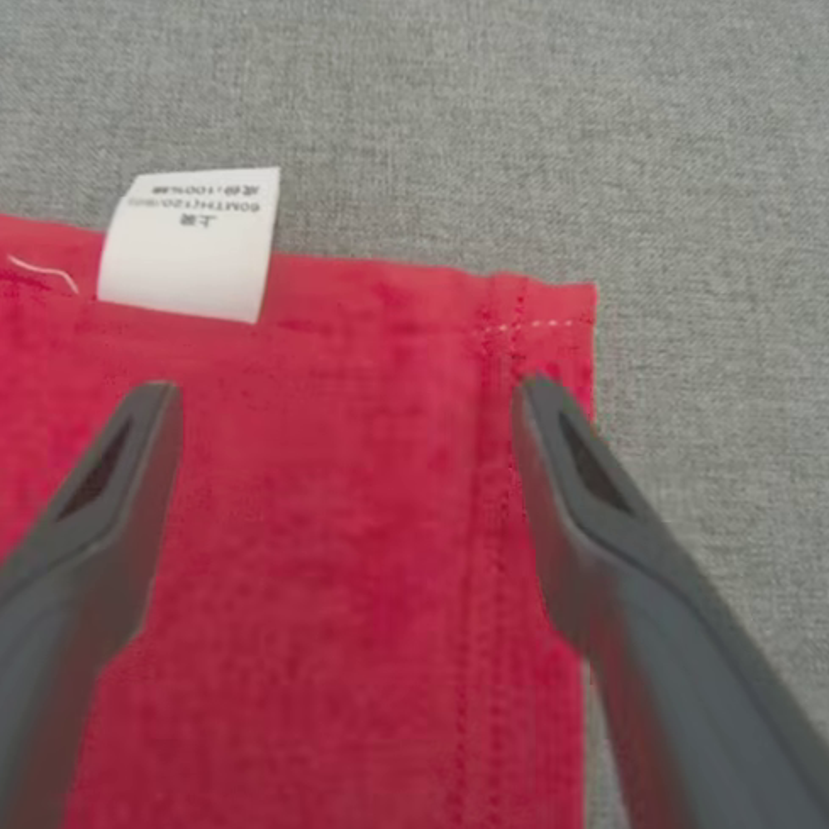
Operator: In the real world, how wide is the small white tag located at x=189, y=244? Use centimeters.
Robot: It's about 2.8 centimeters across.
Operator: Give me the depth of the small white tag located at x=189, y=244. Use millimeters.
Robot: The camera is 139 millimeters from the small white tag located at x=189, y=244.
